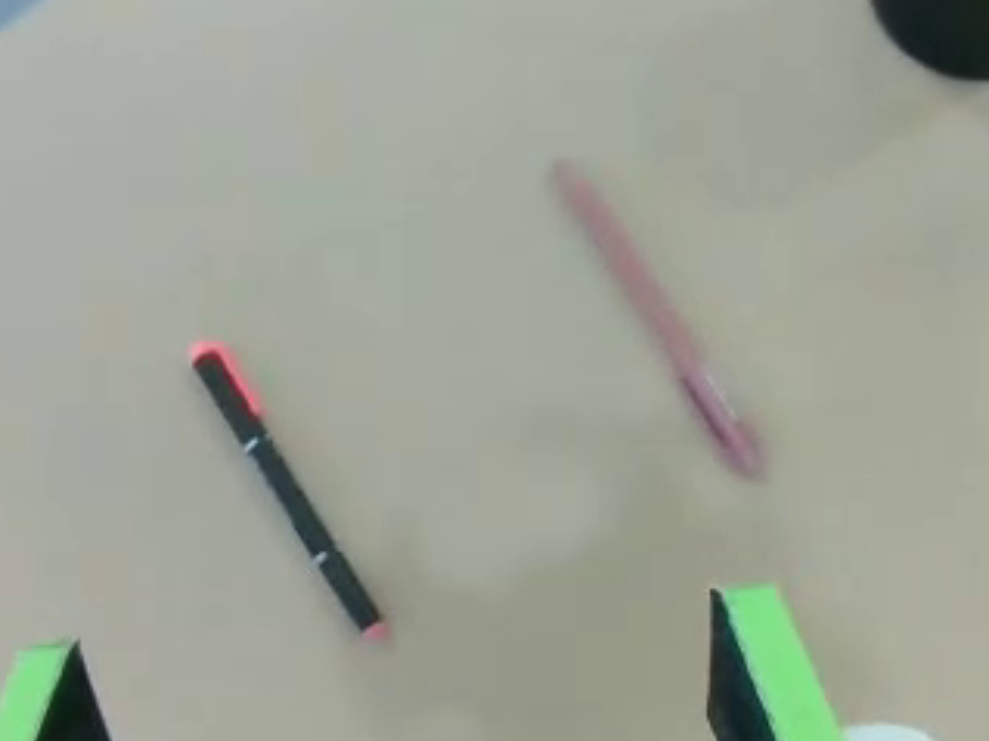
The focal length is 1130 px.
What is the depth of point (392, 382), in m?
0.440
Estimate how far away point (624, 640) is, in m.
0.402
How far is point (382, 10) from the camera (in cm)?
47.0
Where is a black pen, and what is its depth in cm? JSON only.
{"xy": [289, 494], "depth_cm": 42.9}
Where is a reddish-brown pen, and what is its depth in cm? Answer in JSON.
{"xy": [658, 320], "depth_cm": 41.7}
